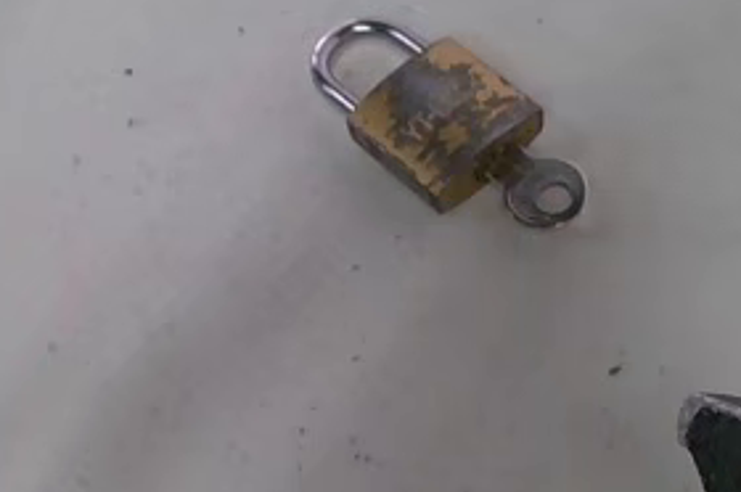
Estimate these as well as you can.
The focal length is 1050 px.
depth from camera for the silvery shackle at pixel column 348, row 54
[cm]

17.9 cm.

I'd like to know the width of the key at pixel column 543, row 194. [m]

0.011 m.

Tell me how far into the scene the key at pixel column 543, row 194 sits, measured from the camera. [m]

0.156 m.

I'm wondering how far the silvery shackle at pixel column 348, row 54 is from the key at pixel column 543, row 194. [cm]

4.5 cm.

